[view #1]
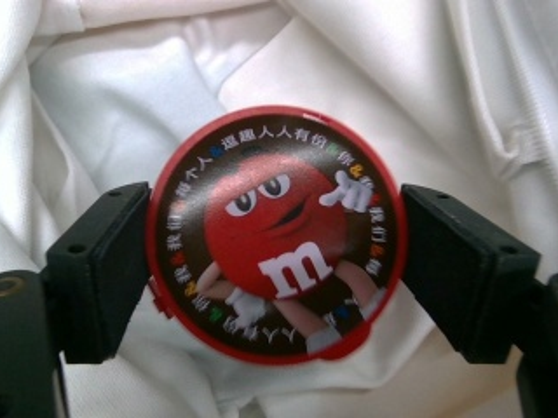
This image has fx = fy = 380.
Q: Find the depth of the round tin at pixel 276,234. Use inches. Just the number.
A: 3.5
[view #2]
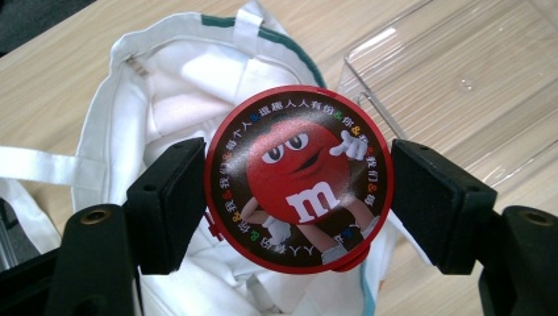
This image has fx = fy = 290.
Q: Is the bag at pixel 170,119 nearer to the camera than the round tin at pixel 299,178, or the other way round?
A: round tin
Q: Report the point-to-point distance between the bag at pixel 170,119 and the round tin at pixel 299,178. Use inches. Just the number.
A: 9.4
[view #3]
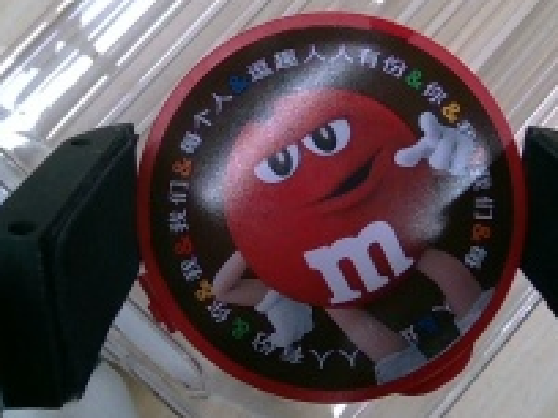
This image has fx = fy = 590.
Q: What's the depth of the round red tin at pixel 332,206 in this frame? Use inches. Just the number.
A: 3.7
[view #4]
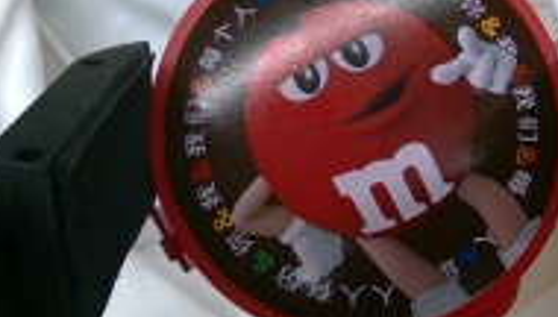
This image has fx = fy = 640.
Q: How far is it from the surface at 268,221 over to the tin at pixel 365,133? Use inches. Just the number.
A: 0.8
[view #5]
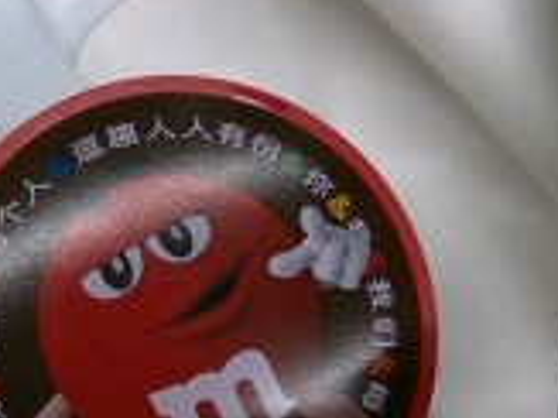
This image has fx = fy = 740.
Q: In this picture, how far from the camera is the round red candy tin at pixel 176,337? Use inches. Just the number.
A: 3.4
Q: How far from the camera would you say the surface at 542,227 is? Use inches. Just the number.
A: 6.8
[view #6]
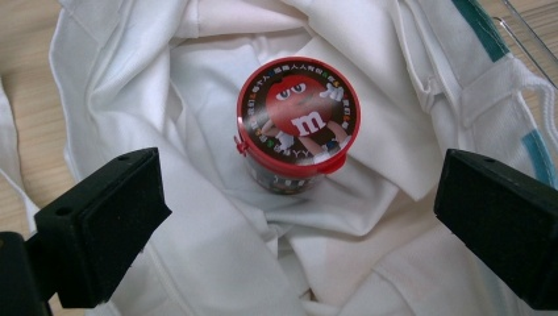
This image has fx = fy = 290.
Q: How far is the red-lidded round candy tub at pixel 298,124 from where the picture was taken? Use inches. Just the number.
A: 5.5
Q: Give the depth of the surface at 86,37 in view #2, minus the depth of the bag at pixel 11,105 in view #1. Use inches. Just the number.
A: 8.7
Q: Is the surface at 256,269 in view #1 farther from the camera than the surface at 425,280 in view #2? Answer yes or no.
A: no
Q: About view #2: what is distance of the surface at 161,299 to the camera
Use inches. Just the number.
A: 9.1
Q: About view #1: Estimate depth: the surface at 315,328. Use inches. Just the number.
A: 3.4
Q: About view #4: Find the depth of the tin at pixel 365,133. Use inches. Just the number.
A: 3.7
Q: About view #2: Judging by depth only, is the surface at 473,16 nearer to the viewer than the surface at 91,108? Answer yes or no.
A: no
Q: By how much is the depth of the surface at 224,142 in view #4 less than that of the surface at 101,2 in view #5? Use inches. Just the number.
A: 3.0
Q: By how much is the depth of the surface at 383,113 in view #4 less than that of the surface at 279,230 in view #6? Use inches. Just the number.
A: 2.7
